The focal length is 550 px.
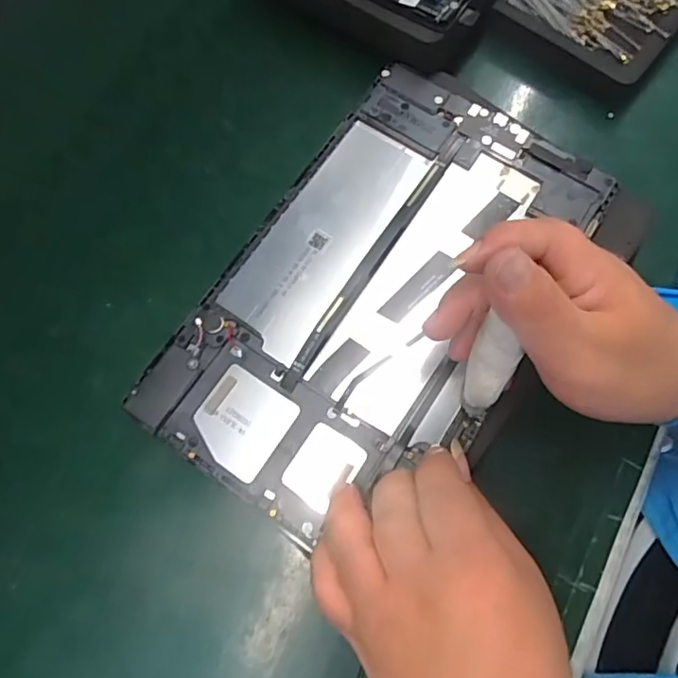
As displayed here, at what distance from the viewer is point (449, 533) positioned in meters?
0.205

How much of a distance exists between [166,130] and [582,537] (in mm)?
334

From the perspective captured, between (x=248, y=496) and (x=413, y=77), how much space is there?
242 millimetres

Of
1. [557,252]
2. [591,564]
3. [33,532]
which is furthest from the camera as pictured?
[33,532]

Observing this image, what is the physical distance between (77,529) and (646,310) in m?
0.282

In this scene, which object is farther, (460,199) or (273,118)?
(273,118)

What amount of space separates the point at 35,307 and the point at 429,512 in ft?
0.818

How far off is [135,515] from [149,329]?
0.314 feet

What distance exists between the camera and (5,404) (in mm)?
307

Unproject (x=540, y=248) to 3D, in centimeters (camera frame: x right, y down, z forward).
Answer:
(7.5, -3.4, 19.5)

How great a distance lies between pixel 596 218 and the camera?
0.921ft

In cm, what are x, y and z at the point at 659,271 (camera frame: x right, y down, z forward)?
(18.4, -3.9, 29.9)

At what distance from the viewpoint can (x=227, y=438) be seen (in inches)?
10.53

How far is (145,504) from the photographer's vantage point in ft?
0.954

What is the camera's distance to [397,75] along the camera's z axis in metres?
0.304

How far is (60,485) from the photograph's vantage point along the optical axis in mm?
296

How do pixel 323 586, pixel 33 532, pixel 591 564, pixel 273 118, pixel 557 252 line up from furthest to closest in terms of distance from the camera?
pixel 273 118, pixel 33 532, pixel 591 564, pixel 323 586, pixel 557 252

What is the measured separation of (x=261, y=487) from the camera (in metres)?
0.259

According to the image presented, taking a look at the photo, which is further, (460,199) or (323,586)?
(460,199)

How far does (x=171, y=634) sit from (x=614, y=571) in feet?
0.695

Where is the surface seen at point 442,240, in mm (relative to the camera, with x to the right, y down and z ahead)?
(54, -52, 281)

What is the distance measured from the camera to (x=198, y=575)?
0.281 metres
